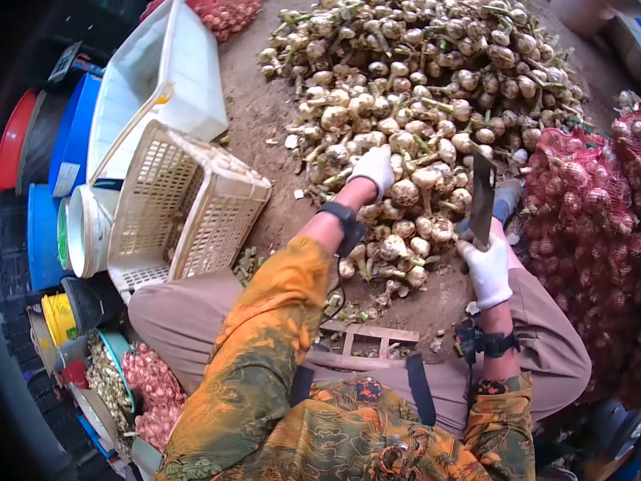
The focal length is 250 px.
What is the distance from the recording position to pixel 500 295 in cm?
26.1

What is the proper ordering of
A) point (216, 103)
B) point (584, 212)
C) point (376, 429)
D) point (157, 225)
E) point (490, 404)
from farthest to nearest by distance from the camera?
point (157, 225) > point (216, 103) > point (584, 212) > point (490, 404) > point (376, 429)

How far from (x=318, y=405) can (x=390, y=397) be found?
0.162 metres

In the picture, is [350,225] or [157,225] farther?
[157,225]

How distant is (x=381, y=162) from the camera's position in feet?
1.411

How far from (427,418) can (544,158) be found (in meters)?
0.628

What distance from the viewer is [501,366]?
9.83 inches

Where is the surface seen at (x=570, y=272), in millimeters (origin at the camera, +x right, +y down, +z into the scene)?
(597, 74, 365)

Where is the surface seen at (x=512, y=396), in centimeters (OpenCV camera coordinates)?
(26.6, 22.7, 22.2)

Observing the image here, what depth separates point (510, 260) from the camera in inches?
16.66

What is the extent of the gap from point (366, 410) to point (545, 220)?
602 mm

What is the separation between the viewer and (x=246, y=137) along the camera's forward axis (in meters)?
0.761

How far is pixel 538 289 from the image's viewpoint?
1.146 ft

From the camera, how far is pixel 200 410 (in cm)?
14.9

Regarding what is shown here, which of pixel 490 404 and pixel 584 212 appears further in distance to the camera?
pixel 584 212

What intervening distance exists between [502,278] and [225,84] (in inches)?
42.22

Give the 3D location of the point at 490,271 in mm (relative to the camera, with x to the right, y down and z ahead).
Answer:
(220, 40, 269)

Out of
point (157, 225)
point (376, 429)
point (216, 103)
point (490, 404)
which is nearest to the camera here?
point (376, 429)

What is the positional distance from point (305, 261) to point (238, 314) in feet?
0.372

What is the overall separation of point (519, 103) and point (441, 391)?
71.5 centimetres

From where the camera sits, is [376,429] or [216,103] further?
[216,103]

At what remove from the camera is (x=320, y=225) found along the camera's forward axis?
0.370 meters

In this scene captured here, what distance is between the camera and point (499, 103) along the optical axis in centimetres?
48.2
